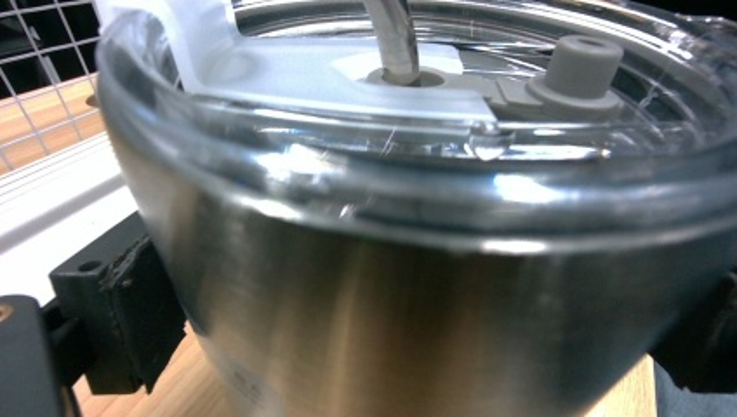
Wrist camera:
the spot at (39, 278) depth estimate (mm): 196
depth of the spot at (79, 127) (mm): 343
the spot at (77, 191) observed depth (mm): 252
